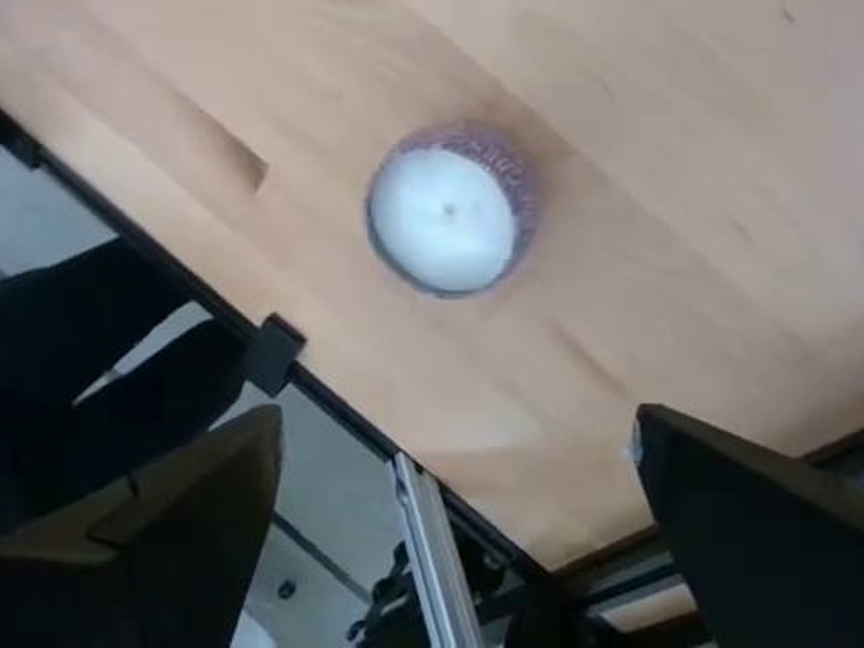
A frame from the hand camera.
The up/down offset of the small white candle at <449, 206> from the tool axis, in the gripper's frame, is 0.024 m up.
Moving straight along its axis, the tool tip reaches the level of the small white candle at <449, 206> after 0.109 m.
